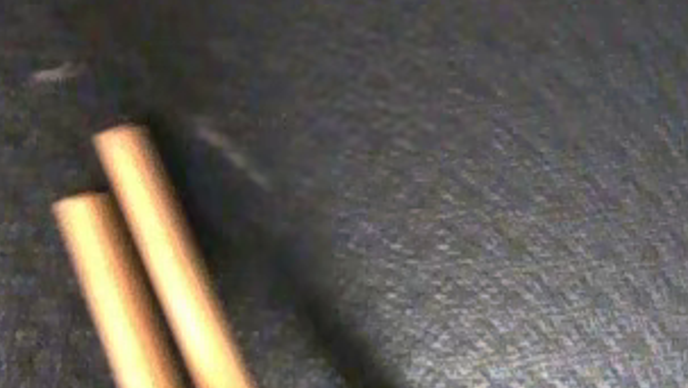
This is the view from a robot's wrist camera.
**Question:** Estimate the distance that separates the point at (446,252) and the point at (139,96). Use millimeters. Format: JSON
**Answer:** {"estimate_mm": 43}

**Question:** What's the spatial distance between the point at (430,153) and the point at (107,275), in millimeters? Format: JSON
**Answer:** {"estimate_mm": 43}

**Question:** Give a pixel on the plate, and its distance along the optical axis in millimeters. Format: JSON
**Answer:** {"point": null, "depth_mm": null}

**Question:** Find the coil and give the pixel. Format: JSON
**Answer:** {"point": null}

